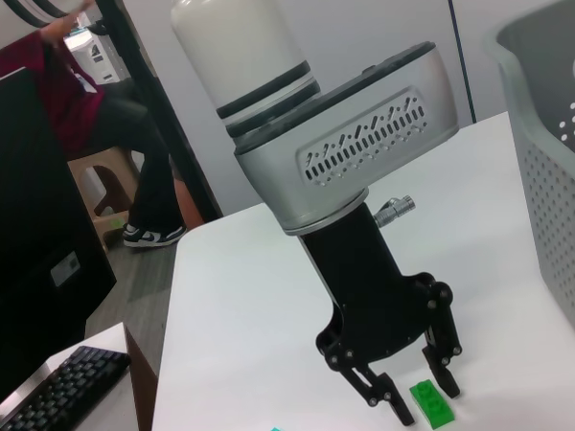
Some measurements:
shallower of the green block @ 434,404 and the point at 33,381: The green block @ 434,404.
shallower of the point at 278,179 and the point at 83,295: The point at 278,179.
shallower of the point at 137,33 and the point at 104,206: The point at 137,33.
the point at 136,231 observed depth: 2326 millimeters.
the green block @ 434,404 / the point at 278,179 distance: 191 millimeters.
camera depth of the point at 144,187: 2244 millimeters.
